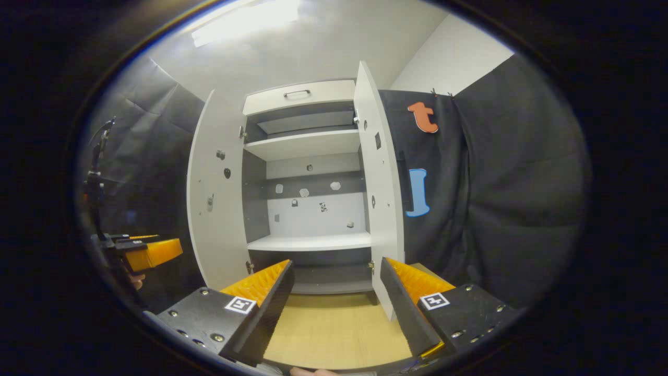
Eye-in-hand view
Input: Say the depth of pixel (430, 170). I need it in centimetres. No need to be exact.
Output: About 89 centimetres.
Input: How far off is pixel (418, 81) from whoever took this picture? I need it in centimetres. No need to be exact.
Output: About 135 centimetres.
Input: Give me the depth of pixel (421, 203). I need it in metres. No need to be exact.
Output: About 0.90 metres.
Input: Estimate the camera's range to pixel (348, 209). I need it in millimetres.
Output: About 848 millimetres.
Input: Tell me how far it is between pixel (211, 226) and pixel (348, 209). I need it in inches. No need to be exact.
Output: About 25 inches.
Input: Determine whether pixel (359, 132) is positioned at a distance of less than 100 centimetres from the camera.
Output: Yes.
